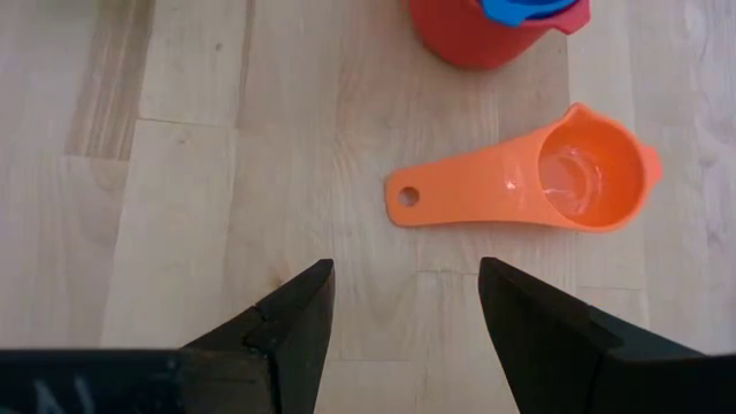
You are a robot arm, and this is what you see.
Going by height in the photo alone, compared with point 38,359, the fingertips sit higher.
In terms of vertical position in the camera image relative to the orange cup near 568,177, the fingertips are further down.
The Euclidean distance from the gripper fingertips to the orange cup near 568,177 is 14 cm.
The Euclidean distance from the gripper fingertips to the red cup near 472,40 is 13 cm.
